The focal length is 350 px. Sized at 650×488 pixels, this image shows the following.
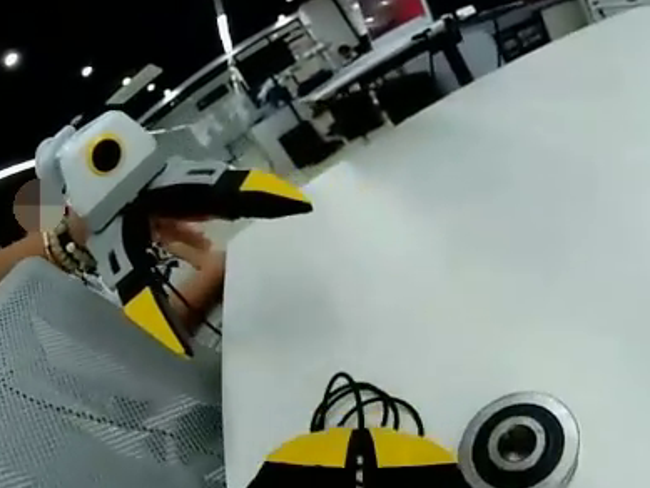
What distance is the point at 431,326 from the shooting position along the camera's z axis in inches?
6.84

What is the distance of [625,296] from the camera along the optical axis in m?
0.11

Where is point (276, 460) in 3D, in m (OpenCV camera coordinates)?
(-0.013, 0.053, 0.076)

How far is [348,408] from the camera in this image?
6.37 inches

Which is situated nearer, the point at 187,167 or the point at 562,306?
the point at 562,306

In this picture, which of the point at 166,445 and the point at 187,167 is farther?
the point at 187,167

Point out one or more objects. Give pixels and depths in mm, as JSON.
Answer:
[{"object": "wheel", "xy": [518, 450], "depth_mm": 86}]

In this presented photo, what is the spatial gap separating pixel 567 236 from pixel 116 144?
28.8 centimetres

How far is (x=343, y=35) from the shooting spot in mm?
4230

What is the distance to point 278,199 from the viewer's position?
0.724ft

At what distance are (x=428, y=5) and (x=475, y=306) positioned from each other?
489mm

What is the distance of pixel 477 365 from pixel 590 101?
0.956 ft

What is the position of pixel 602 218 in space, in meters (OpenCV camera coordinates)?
(0.153, -0.015, 0.152)

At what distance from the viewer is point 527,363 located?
12.4 cm

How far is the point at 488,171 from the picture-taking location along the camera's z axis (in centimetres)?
25.9

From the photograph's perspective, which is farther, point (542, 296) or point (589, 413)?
point (542, 296)

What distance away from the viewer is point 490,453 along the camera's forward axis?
90 mm

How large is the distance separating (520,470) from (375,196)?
28.5cm
